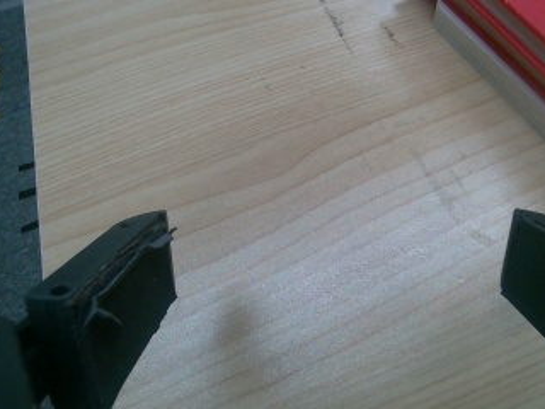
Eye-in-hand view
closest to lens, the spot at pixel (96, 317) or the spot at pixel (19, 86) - The spot at pixel (96, 317)
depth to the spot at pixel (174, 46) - 188 millimeters
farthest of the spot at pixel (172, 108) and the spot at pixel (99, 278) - The spot at pixel (172, 108)
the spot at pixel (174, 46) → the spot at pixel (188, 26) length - 15 millimeters
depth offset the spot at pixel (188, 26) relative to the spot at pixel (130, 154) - 30 millimeters
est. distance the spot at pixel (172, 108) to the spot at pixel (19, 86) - 1189 millimeters
